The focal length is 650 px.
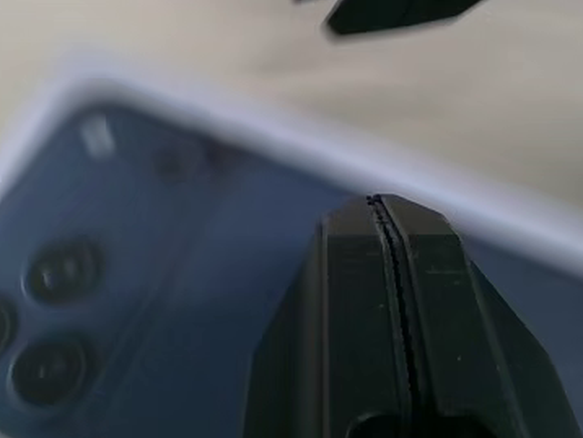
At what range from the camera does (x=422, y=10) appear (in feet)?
0.495

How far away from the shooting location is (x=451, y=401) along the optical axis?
0.060 metres

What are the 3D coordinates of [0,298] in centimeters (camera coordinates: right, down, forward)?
(-5.9, 1.6, 13.3)

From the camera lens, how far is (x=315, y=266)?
0.241 ft

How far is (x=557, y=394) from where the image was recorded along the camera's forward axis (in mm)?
64

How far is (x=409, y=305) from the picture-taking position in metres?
0.068

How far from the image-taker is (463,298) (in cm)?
6.8

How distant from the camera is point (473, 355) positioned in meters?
0.063

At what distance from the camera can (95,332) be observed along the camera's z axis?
12.5cm

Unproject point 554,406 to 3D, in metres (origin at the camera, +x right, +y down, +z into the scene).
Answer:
(0.025, 0.018, 0.063)

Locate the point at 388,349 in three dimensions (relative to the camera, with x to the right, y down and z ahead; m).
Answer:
(0.009, 0.013, 0.063)

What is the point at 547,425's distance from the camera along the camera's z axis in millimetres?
61

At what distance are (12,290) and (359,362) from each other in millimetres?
95
